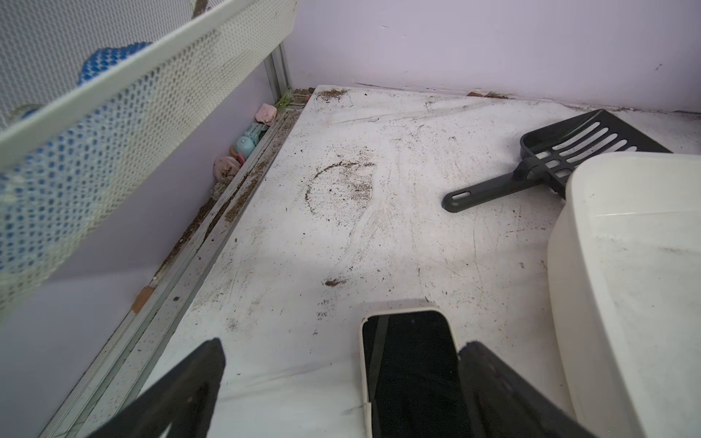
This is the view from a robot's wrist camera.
As seen in the photo, which lies farther from the camera: the spot at pixel column 277, row 352 or the spot at pixel column 156, row 224?
=> The spot at pixel column 156, row 224
How far does the cream-cased phone at column 408, row 364 lie from the point of view of this shot, in cm?
=> Approx. 18.4 cm
Range to the spot at pixel column 603, row 284, in cm?
=> Approx. 14.3 cm
Identify the one closer to the camera: the spot at pixel column 270, row 76 or the spot at pixel column 493, row 143.
=> The spot at pixel column 493, row 143
Give me the range from the camera to the spot at pixel column 520, row 177. [cm]
=> Approx. 26.5 cm
